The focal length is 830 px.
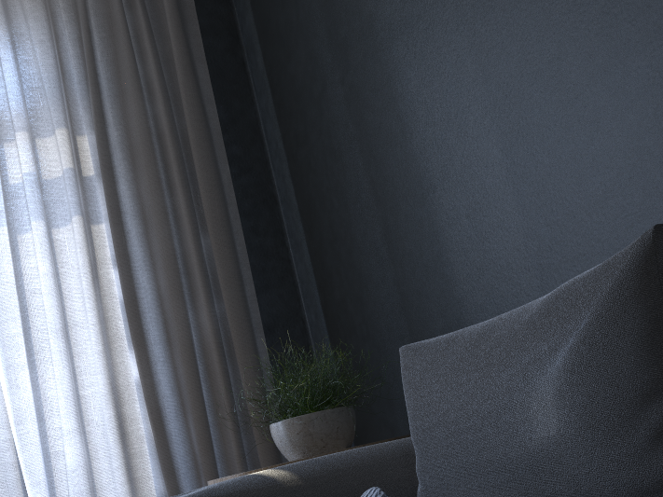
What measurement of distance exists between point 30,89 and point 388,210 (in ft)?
4.78

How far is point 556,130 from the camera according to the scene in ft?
5.71

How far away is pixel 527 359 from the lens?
1.28 m

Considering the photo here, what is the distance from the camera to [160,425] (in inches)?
110

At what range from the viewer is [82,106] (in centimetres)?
312

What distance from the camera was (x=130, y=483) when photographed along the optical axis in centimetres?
275

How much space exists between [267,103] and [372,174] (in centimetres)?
101

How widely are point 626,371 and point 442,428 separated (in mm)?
470

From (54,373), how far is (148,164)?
841 mm

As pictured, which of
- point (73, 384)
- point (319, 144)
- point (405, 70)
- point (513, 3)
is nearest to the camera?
point (513, 3)

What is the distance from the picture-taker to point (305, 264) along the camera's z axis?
3.26 metres

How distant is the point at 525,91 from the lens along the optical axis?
1822 millimetres

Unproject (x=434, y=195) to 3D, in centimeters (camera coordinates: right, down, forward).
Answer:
(28, -14, 225)

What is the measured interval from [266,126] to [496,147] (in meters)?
1.70

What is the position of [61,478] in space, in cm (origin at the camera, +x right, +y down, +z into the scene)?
(-88, 75, 264)

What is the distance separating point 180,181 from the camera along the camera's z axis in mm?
3088

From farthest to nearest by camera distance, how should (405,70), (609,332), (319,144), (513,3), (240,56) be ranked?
(240,56), (319,144), (405,70), (513,3), (609,332)

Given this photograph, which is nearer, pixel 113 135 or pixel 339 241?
pixel 339 241

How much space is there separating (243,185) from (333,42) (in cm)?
88

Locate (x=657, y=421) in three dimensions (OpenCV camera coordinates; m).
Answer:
(0.42, 0.22, 1.09)

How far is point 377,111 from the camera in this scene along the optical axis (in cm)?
250

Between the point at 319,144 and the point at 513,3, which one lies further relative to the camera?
the point at 319,144

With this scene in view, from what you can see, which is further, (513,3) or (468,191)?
(468,191)
